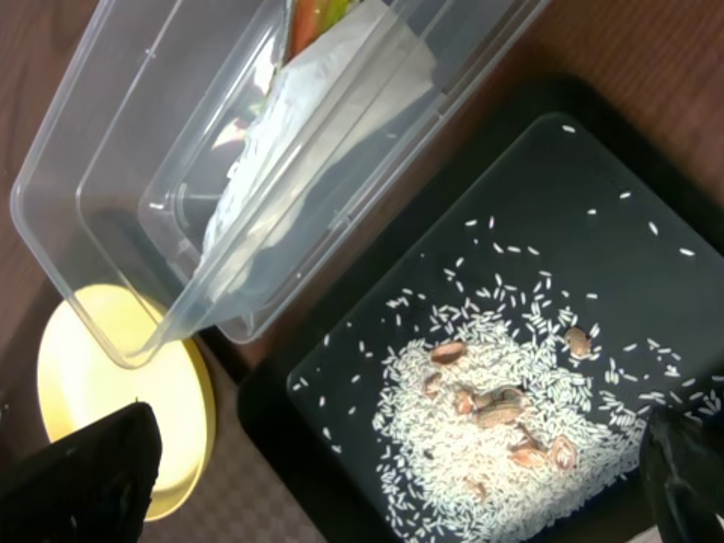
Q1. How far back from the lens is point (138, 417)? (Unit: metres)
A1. 0.092 m

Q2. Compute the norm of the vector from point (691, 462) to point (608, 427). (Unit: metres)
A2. 0.190 m

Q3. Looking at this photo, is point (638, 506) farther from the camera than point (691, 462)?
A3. yes

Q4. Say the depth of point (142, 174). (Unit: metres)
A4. 0.338 m

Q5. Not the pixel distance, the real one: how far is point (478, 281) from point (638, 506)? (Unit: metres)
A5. 0.139 m

